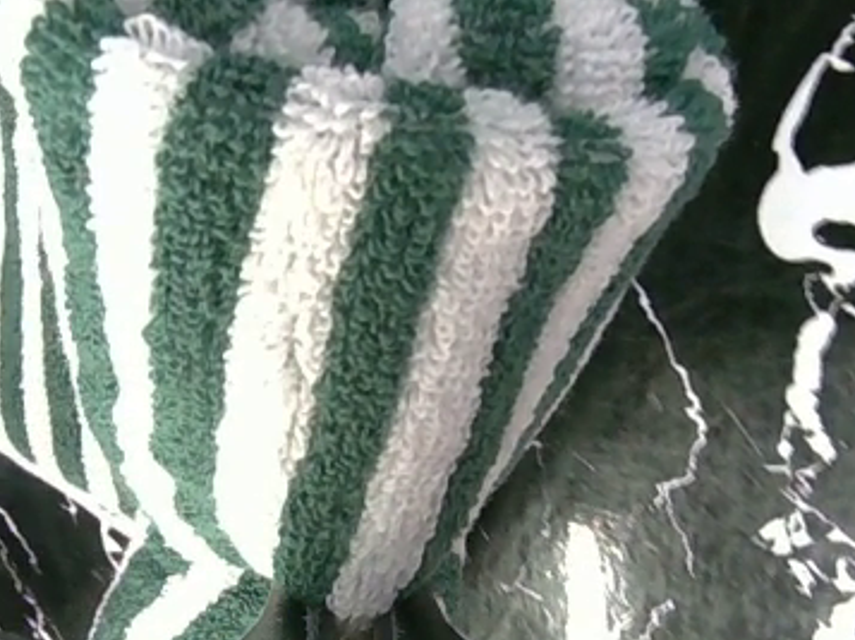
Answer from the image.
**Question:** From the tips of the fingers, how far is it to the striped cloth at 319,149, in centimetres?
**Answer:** 8.4 cm.

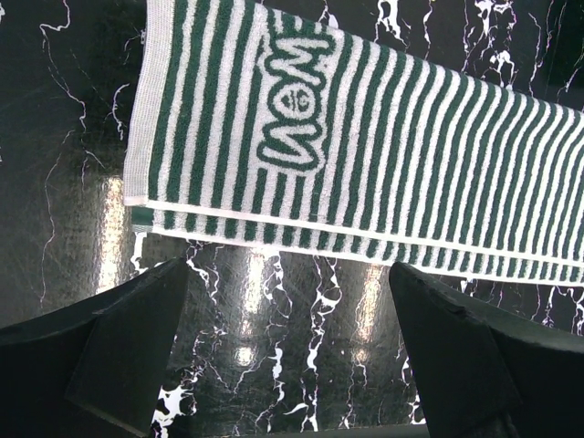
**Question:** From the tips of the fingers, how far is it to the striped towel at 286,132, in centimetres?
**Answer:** 16.6 cm.

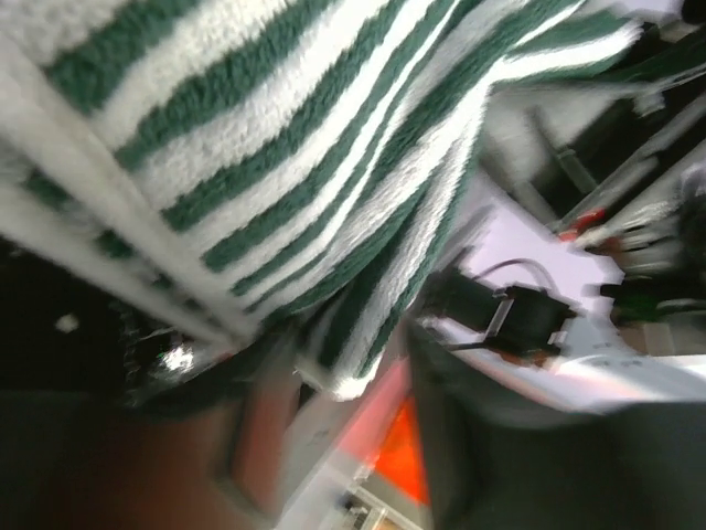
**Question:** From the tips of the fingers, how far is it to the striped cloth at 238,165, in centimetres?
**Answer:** 8.3 cm.

